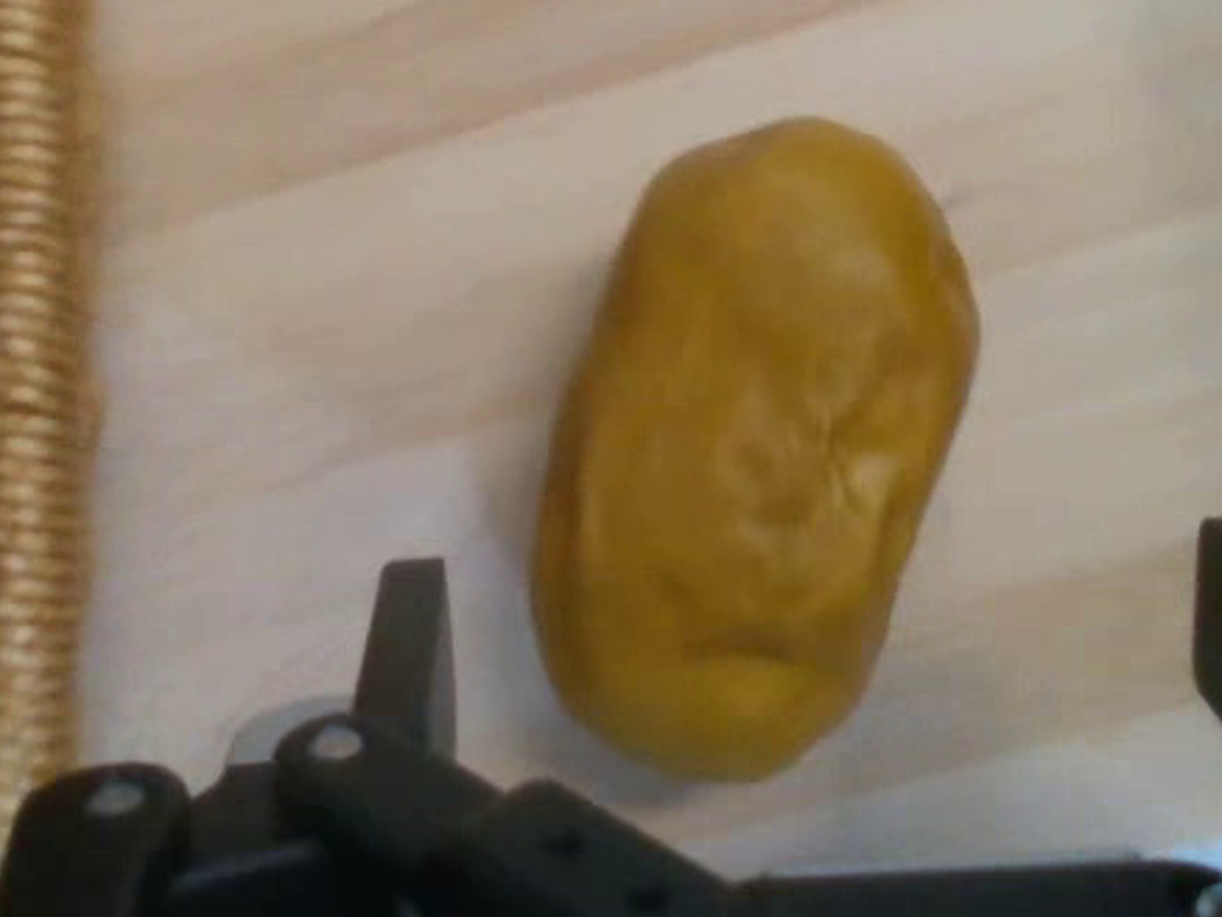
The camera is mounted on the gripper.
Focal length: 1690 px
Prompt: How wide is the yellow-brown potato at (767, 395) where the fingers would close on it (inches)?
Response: about 2.0 in

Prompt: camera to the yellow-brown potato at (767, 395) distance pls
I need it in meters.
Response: about 0.222 m

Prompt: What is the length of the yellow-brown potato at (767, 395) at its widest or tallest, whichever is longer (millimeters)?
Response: about 90 mm

